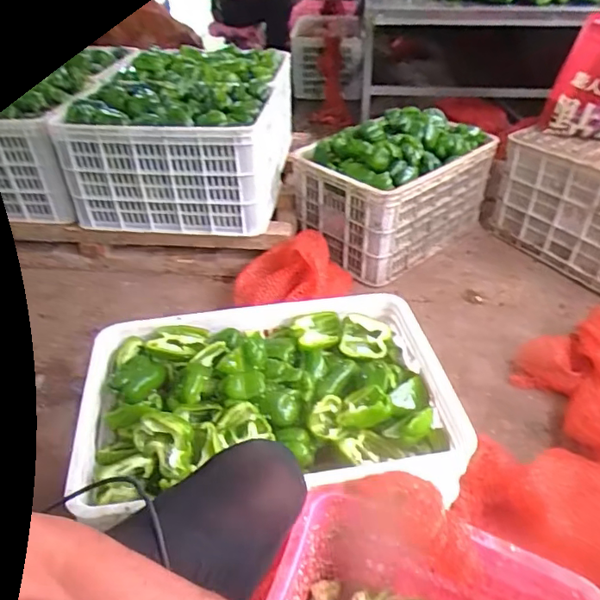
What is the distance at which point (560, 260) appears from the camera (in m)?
1.428

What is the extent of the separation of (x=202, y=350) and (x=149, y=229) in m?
0.599

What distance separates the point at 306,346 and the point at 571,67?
1064 mm

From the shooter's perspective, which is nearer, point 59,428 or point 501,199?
point 59,428

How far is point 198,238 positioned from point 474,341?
709mm

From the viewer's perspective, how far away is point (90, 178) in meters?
1.233

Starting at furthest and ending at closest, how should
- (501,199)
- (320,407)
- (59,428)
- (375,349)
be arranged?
(501,199), (59,428), (375,349), (320,407)

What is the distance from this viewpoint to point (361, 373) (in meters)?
0.813

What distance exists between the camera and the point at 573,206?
137.2cm

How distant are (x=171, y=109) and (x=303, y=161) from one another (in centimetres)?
34.0

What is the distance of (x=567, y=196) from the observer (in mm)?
1377

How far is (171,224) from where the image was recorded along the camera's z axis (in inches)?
51.56

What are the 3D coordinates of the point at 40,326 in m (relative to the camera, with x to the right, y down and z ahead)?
(-0.618, 0.063, 1.278)

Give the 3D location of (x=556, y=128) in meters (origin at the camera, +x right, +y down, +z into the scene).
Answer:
(0.682, -0.455, 1.428)

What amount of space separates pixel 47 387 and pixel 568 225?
131.5 centimetres

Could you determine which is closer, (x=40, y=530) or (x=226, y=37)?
(x=40, y=530)

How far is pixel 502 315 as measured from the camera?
1.312 metres

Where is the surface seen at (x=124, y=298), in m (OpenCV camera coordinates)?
(-0.445, -0.003, 1.361)

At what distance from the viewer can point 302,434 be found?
2.486 feet

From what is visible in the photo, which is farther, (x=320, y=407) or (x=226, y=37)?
(x=226, y=37)

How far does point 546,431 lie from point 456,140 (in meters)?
0.741

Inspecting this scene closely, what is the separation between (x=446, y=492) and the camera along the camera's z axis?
0.744 m

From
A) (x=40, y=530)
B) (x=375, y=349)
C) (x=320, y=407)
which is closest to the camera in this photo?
(x=40, y=530)
